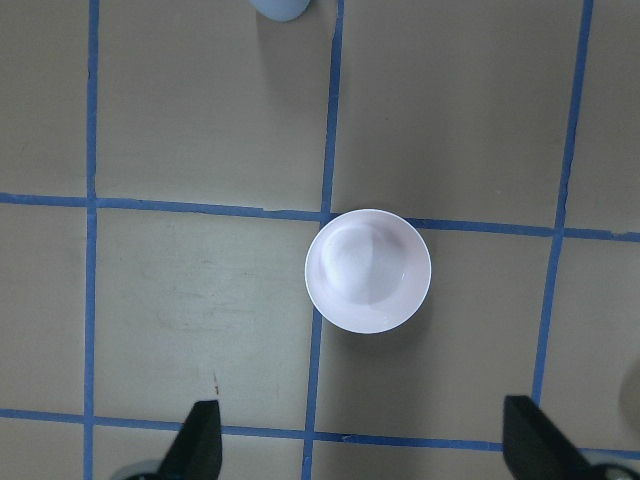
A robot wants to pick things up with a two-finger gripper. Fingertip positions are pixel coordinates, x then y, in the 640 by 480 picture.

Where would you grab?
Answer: [[366, 293], [368, 341]]

